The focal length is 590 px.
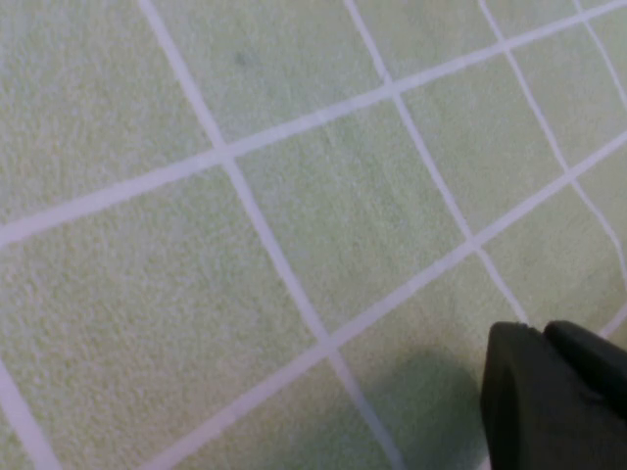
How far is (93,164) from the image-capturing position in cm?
9.4

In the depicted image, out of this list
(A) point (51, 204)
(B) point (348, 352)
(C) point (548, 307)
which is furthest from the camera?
(C) point (548, 307)

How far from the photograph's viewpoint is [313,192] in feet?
0.378

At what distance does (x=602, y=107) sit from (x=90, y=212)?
0.155 metres

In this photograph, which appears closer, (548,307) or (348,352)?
(348,352)

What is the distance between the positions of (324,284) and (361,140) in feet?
0.111

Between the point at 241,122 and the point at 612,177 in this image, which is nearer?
the point at 241,122

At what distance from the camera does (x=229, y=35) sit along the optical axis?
4.49 inches

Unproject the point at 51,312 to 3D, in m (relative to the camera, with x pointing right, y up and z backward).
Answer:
(-0.037, -0.010, -0.085)

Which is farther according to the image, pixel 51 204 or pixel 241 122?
pixel 241 122

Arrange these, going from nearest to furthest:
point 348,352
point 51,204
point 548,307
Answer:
point 51,204 → point 348,352 → point 548,307

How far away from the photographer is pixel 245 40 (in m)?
0.116

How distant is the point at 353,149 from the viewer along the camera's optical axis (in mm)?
123

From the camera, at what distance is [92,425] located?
8.4 cm

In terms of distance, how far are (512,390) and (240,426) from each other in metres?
0.043

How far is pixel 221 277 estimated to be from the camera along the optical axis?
0.100 meters

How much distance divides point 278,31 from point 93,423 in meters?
0.081

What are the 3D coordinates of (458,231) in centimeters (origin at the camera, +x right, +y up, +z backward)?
(3.4, 0.3, -13.3)

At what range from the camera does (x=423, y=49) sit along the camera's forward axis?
14.3 centimetres

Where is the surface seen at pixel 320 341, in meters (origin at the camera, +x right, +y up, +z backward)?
(0.002, -0.018, -0.107)

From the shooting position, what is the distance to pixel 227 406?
9.5 centimetres
